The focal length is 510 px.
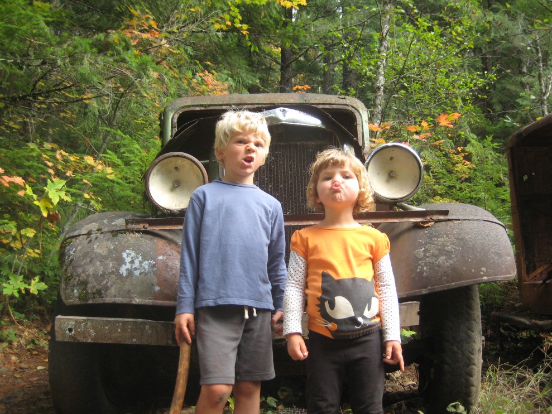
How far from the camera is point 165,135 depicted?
3.96 meters

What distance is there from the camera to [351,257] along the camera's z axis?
1.93m

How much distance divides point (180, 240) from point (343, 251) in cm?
128

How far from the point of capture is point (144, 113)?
707 centimetres

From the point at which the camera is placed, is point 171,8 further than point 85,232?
Yes

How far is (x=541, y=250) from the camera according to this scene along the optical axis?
4.41 meters

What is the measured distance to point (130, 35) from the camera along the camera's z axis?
257 inches

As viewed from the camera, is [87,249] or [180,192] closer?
[87,249]

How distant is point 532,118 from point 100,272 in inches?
428

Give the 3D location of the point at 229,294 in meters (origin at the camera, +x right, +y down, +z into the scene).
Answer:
(-0.18, 0.33, 1.92)

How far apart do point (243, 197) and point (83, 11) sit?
22.5 feet

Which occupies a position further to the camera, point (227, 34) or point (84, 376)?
point (227, 34)

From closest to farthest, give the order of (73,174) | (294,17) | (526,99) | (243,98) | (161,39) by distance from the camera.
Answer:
1. (243,98)
2. (73,174)
3. (161,39)
4. (526,99)
5. (294,17)

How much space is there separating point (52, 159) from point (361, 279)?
4624mm

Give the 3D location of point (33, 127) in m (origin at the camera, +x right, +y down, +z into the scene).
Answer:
(-2.89, -0.95, 6.07)

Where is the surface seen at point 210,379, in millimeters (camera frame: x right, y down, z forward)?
(-239, 629, 1859)

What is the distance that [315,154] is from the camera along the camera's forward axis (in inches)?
139

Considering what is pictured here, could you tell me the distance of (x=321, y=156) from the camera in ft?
6.97

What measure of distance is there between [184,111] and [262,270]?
2352mm

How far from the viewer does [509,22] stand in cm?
1181

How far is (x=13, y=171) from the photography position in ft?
16.2

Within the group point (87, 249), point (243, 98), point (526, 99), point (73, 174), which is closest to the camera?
point (87, 249)

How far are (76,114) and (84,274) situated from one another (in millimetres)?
4555
